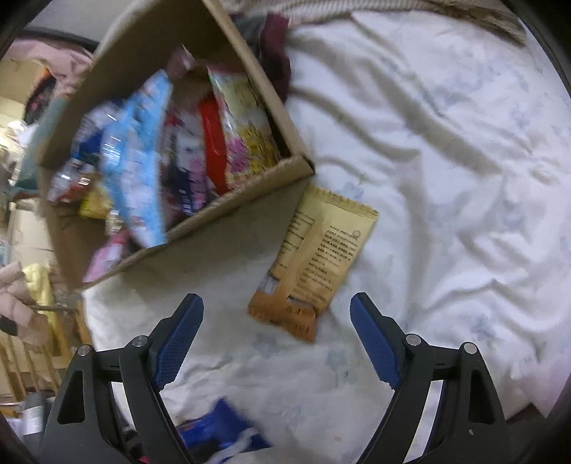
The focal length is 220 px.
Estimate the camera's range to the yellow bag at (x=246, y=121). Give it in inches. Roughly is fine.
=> 5in
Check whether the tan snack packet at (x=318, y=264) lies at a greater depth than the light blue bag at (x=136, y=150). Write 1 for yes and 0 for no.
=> 1
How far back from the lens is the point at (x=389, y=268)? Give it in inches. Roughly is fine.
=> 5in
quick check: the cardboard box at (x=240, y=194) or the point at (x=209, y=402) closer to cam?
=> the cardboard box at (x=240, y=194)
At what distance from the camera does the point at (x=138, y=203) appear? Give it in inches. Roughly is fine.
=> 4in
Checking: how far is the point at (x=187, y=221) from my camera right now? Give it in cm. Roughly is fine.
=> 10cm
